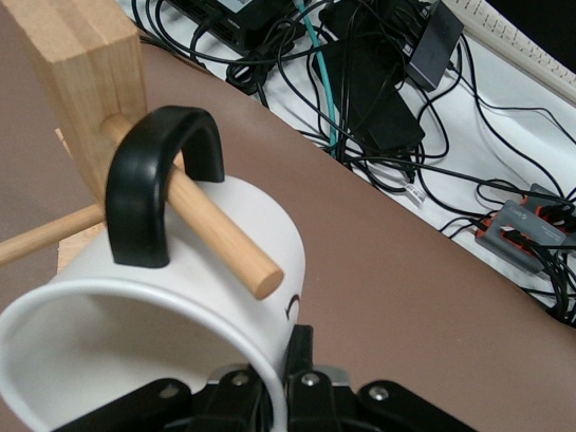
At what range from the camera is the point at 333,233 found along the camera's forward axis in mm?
487

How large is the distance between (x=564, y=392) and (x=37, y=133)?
67.7cm

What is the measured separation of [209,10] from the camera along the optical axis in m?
0.542

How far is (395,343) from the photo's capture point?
453mm

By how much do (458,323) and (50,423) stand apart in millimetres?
441

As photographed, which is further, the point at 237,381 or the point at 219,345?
the point at 219,345

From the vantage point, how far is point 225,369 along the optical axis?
12.9 cm

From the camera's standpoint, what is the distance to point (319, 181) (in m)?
0.508

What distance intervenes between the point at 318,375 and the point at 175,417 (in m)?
0.041

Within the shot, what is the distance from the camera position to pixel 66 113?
0.415ft

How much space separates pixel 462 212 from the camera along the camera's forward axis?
557 mm

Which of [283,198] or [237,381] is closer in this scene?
[237,381]

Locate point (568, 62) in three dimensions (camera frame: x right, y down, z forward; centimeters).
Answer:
(38.1, -20.9, 52.9)

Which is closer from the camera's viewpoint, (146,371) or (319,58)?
(146,371)

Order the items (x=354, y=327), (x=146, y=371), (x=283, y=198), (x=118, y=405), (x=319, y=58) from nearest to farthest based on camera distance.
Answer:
(x=118, y=405) < (x=146, y=371) < (x=354, y=327) < (x=283, y=198) < (x=319, y=58)

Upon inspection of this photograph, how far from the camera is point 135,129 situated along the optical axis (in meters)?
0.113

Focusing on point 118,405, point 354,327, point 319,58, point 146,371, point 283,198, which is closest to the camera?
point 118,405

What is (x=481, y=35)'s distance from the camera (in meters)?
0.710

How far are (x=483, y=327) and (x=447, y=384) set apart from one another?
0.287 feet

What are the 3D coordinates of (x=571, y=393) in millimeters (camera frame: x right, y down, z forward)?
(343, 215, 476)

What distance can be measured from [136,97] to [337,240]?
0.373 metres

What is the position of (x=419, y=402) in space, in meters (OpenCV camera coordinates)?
(0.035, 0.050, 0.107)

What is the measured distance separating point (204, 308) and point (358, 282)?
0.377 m
